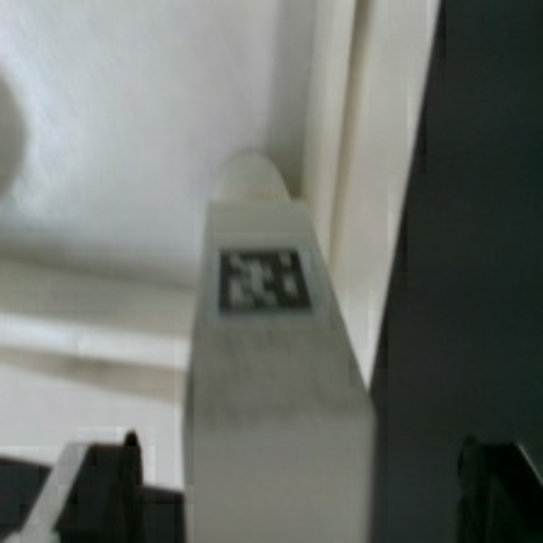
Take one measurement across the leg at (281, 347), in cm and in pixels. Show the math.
Actual size ≈ 3.1 cm
Edges: (192, 347), (350, 347)
Apparent size = 350 - 192 = 158 px
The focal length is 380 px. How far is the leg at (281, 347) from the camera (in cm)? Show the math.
Depth = focal length × actual size / apparent size = 380 × 3.1 / 158 = 7.5 cm
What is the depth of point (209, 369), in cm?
7.0
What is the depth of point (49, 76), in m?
0.134
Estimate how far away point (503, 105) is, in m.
0.157
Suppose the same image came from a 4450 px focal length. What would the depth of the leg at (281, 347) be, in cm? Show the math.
Depth = focal length × actual size / apparent size = 4450 × 3.1 / 158 = 87.3 cm
